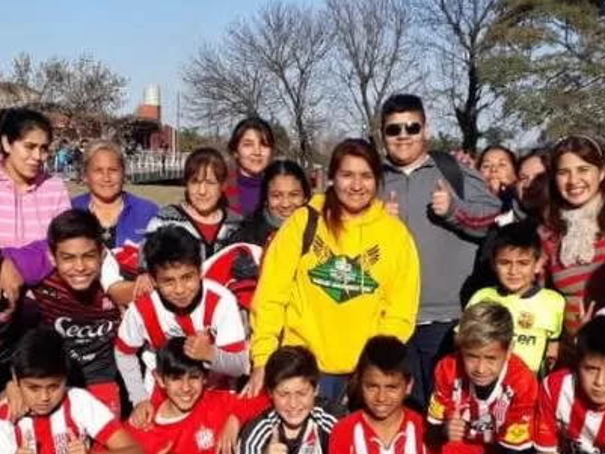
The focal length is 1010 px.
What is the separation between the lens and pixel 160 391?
4421 millimetres

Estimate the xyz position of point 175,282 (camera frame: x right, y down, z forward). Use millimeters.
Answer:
(-555, 248, 4404)

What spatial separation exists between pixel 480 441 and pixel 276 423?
0.88 m

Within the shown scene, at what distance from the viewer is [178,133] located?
212ft

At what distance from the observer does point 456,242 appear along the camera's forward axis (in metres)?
4.87

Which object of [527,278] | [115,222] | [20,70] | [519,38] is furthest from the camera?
[20,70]

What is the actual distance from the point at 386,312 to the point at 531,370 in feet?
2.31

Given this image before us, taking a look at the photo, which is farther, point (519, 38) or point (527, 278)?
point (519, 38)

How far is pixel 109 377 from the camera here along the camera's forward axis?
4.86m

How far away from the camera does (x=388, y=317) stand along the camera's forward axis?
14.7 ft

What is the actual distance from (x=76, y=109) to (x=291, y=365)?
4614 centimetres

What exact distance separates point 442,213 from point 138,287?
1.46 m

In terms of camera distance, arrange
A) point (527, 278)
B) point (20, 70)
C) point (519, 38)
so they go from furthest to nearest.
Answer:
point (20, 70), point (519, 38), point (527, 278)

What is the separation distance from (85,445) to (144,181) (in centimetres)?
4551

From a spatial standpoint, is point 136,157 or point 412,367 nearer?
point 412,367

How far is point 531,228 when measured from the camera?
172 inches

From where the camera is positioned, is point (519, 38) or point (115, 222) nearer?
point (115, 222)

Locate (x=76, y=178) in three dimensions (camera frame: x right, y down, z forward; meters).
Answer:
(-9.27, -1.93, 41.56)

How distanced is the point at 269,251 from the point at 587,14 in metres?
35.7

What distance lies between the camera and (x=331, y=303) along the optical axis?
452 centimetres

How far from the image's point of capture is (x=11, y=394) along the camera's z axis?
4138 millimetres

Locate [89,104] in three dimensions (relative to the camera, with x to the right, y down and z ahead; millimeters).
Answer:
(-10176, -5786, 48802)

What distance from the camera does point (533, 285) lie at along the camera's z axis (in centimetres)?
434
